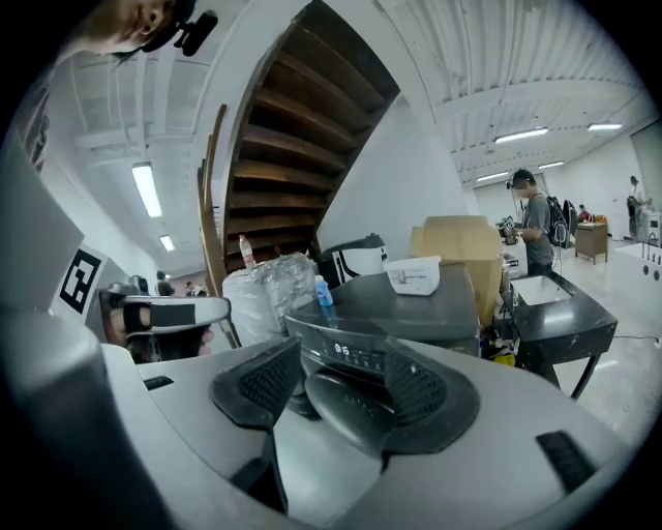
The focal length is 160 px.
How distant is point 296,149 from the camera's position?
1077 mm

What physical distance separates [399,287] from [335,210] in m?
1.61

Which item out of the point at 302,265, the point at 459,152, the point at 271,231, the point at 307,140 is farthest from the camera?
the point at 459,152

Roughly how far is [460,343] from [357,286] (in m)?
0.53

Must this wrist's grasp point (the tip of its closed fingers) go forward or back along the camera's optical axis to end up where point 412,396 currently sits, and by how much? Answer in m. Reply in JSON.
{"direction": "back", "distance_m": 0.049}

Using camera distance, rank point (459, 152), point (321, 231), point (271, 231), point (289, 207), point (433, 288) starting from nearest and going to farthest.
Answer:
point (433, 288) → point (289, 207) → point (271, 231) → point (321, 231) → point (459, 152)

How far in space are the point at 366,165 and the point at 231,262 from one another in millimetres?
1809

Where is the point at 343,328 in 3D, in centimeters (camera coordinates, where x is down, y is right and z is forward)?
(15.6, 1.5, 35.7)

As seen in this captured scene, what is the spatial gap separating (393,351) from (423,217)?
1623 mm

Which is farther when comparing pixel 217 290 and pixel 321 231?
pixel 321 231

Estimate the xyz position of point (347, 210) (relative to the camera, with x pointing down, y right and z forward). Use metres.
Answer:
(-0.629, 0.110, 1.786)

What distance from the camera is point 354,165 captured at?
1567mm

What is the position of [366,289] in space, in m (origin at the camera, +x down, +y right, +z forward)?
(0.105, 0.119, 0.627)

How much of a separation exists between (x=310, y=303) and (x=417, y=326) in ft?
1.45

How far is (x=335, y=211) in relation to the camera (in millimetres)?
1874

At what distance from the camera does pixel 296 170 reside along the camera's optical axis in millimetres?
1326

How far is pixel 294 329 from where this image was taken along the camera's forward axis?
51.5 centimetres

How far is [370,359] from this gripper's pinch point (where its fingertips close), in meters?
0.26

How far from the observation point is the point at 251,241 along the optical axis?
5.270 feet

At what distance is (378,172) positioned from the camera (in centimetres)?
147.0

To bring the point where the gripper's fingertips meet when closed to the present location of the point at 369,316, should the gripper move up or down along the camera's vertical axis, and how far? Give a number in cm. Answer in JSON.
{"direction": "down", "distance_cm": 8.2}

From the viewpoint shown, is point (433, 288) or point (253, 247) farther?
point (253, 247)

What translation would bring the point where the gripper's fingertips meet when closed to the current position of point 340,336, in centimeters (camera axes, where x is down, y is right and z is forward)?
(12.1, 1.4, 24.4)

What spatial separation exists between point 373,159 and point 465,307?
5.509ft

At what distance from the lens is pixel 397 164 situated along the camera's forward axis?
1.35 metres

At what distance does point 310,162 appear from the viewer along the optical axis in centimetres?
129.8

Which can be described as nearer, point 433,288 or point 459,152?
point 433,288
